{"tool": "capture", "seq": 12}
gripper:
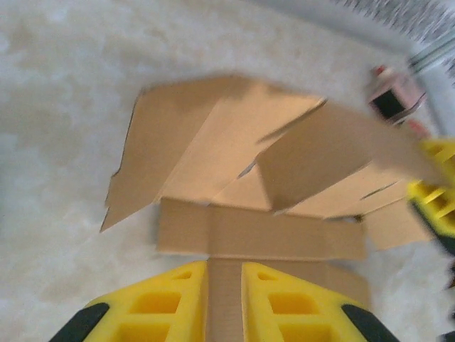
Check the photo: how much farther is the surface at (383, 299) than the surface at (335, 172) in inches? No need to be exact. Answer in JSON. {"result_in": 8}
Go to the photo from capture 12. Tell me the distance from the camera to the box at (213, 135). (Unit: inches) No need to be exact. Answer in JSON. {"result_in": 6}
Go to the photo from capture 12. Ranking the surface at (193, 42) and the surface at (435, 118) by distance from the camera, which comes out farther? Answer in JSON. {"result": "surface at (435, 118)"}
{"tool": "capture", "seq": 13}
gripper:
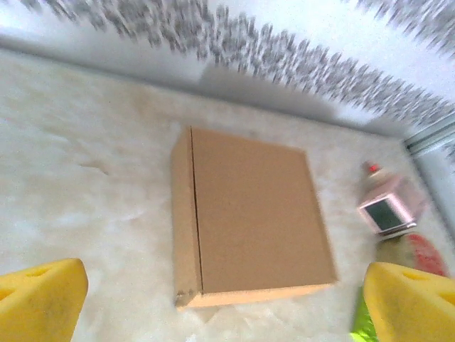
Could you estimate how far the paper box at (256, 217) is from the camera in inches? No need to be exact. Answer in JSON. {"result_in": 10}
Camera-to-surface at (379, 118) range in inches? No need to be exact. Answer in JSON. {"result_in": 21}
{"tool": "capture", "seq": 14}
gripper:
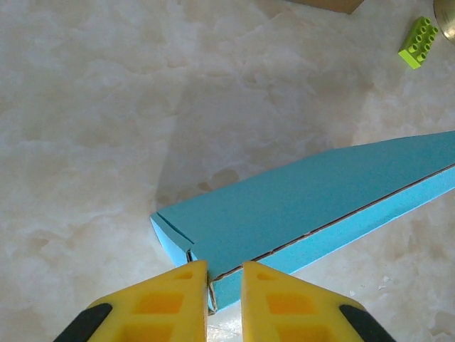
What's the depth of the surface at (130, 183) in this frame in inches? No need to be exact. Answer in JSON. {"result_in": 9}
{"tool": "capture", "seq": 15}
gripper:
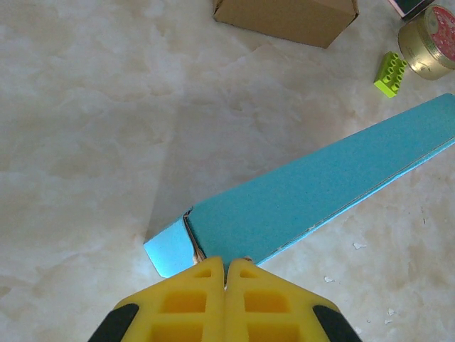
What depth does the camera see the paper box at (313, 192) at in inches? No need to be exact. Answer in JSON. {"result_in": 5}
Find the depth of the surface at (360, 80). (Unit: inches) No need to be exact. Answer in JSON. {"result_in": 14}
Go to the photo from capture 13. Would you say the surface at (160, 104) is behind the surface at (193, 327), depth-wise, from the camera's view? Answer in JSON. {"result": true}
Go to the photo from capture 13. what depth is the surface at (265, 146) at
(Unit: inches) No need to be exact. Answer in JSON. {"result_in": 12}
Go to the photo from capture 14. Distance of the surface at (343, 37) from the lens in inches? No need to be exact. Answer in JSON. {"result_in": 13}
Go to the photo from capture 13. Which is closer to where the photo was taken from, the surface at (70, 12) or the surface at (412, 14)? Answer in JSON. {"result": "surface at (70, 12)"}
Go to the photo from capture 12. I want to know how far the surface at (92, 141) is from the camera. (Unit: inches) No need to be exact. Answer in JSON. {"result_in": 9}
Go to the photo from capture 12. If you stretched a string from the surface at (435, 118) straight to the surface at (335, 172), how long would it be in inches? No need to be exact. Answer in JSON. {"result_in": 28}
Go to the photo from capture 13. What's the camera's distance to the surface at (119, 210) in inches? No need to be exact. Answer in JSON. {"result_in": 10}
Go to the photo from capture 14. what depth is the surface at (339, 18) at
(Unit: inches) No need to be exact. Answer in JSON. {"result_in": 13}
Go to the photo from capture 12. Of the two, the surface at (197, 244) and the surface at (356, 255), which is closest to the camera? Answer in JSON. {"result": "surface at (197, 244)"}
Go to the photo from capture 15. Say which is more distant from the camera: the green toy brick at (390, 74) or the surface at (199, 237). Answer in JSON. {"result": "green toy brick at (390, 74)"}
